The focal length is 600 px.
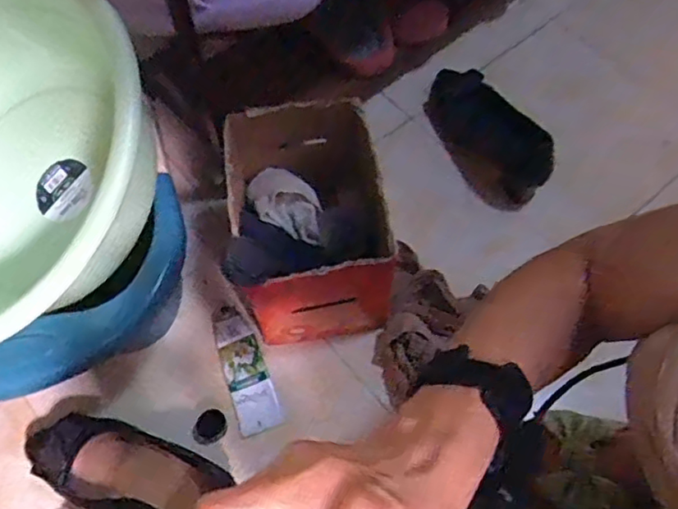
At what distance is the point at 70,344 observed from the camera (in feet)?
1.778

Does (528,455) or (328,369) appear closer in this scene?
(528,455)

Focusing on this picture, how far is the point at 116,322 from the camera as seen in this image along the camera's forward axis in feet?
1.898

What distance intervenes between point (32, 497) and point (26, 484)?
1.5 centimetres

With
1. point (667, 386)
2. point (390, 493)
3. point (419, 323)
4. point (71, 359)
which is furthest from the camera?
point (419, 323)

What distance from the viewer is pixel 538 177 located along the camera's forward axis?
30.12 inches

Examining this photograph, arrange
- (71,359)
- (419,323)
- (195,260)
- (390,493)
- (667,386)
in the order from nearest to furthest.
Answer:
(390,493) < (667,386) < (71,359) < (419,323) < (195,260)

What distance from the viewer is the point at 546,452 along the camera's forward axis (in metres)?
0.593

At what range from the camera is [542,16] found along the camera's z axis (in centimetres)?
91.8

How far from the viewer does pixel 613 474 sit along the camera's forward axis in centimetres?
57.5

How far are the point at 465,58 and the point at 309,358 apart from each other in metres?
0.516

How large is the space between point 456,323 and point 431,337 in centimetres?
3.7

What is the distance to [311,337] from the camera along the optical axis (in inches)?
27.04

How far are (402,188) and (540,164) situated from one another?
17.6 cm

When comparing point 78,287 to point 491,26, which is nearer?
point 78,287

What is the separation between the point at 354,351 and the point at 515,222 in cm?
27.7

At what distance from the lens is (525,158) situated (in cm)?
76.6

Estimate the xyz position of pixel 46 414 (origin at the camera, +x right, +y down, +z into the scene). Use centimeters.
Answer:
(-31.7, 17.3, 65.2)

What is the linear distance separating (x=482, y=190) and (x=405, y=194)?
10.4cm

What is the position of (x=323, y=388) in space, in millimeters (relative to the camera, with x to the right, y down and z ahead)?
(-17, 149, 669)

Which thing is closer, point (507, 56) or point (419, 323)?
point (419, 323)

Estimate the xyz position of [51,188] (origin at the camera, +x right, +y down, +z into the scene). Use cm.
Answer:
(-30.5, -7.0, 63.7)

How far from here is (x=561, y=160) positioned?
0.759m
